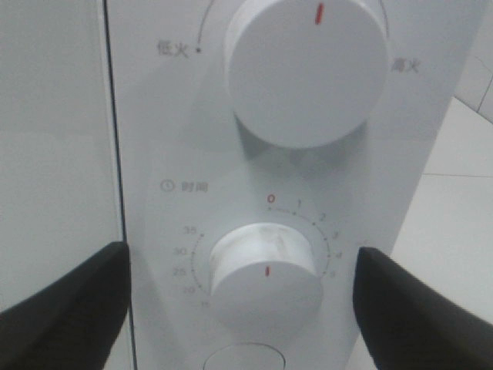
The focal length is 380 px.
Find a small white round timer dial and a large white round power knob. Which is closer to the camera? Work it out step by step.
Small white round timer dial: pixel (266, 270), depth ≈ 11.4 cm
Large white round power knob: pixel (308, 69), depth ≈ 8.4 cm
Depths: 8.4 < 11.4
Answer: large white round power knob
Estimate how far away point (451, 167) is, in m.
0.453
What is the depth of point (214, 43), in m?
0.095
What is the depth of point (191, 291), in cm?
13.7
